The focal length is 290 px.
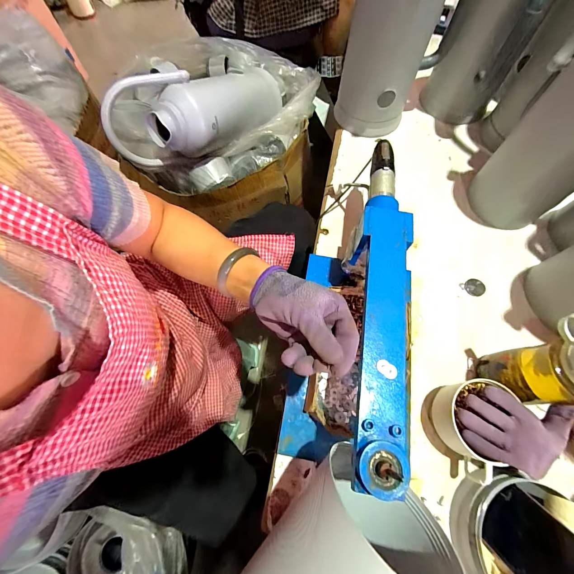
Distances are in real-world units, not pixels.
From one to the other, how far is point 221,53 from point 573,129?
1031 mm

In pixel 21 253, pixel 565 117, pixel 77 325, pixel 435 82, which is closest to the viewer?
pixel 21 253

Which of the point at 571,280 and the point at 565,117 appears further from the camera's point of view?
the point at 571,280

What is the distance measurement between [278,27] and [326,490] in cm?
136.7

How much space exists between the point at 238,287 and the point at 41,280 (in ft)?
0.601

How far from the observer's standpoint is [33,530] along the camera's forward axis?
25.1 cm

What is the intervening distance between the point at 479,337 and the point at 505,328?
0.189 feet

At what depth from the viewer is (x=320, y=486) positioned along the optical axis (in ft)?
0.956

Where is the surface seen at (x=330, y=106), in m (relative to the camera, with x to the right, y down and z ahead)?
(0.187, -0.781, 1.246)

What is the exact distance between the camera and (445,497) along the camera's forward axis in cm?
42.8

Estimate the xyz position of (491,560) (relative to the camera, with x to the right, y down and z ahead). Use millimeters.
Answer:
(266, 357, 374)

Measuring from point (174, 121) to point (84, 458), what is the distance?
26.33 inches

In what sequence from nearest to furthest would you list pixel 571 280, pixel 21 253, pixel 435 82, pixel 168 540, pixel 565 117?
pixel 21 253 < pixel 565 117 < pixel 571 280 < pixel 168 540 < pixel 435 82

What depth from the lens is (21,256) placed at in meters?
0.207

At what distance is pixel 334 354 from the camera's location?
10.15 inches

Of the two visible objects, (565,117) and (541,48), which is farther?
(541,48)

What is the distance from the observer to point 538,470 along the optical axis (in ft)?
1.211

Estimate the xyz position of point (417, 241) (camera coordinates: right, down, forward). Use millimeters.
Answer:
(272, -94, 597)

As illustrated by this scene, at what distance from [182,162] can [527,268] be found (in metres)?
0.824

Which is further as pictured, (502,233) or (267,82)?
(267,82)

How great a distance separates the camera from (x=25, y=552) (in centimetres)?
53.3

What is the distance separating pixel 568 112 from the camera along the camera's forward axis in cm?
42.8

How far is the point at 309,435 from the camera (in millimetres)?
446
